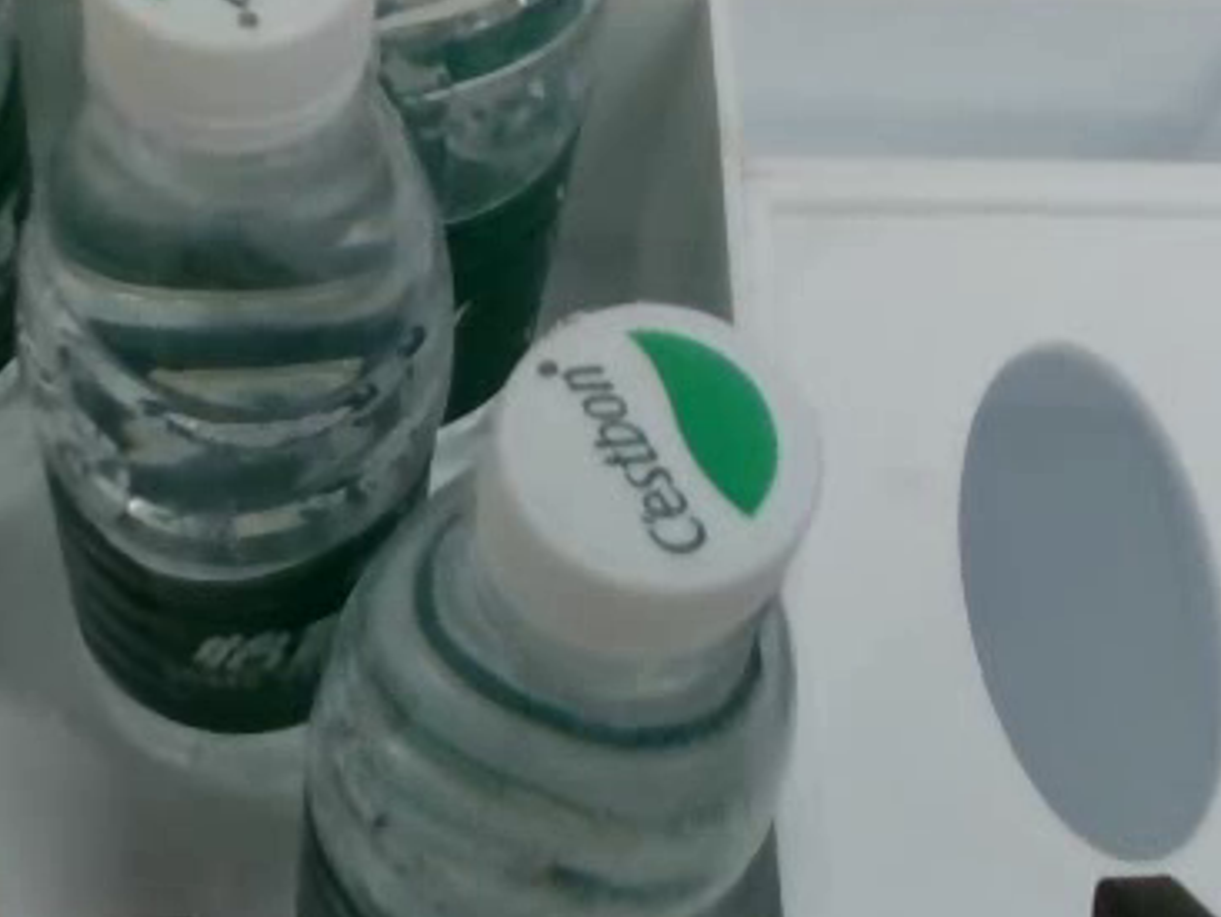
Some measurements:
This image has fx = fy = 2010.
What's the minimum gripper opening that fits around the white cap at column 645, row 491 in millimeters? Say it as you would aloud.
twenty-nine millimetres
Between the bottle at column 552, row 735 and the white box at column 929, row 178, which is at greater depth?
the white box
